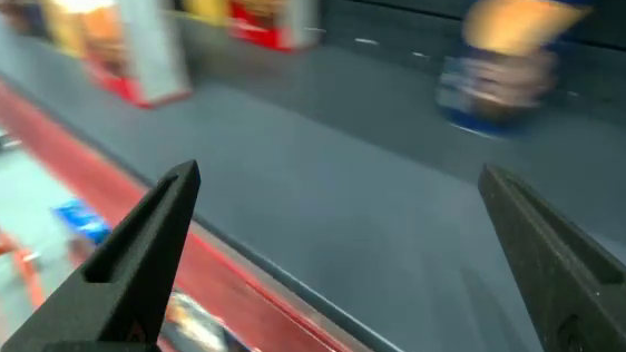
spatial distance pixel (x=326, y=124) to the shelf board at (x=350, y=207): 9.5 cm.
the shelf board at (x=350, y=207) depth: 23.3 cm.
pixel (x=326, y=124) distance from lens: 30.3 cm.
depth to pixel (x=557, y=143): 28.9 cm.
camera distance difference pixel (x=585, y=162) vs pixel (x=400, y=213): 4.2 cm.
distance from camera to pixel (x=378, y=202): 23.7 cm.
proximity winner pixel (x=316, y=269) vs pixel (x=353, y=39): Pixel (x=316, y=269).
